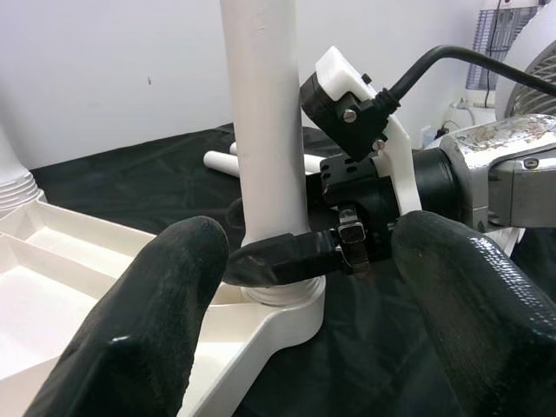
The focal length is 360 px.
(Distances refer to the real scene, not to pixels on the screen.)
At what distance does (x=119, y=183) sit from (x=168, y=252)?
0.41 metres

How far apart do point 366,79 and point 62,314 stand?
252 millimetres

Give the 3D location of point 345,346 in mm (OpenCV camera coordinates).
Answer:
(39, 86, 216)

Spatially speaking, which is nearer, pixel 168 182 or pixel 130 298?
pixel 130 298

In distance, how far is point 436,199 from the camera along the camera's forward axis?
0.17 meters

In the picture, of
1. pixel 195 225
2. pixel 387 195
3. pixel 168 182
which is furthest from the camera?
pixel 168 182

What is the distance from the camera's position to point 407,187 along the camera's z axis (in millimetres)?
164

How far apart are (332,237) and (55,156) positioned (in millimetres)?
478

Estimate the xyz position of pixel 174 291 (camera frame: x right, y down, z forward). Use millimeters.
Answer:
(-20, 16, 65)

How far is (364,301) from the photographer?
24.7 cm

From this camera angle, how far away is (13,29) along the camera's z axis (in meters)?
0.43

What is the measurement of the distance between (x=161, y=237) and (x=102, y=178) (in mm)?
430

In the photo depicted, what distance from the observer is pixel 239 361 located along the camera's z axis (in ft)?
0.58

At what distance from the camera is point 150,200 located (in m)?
0.40

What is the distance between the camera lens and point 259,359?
19.6 centimetres

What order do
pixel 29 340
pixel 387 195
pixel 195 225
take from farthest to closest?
pixel 29 340 → pixel 387 195 → pixel 195 225

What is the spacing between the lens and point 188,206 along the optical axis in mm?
389

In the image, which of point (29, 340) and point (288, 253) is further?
point (29, 340)

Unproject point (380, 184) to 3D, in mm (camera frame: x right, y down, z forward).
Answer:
(48, -11, 171)

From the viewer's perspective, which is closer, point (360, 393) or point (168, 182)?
point (360, 393)

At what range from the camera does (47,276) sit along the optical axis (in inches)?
11.24

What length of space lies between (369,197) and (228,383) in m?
0.12

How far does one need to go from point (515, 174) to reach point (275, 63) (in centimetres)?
12.1
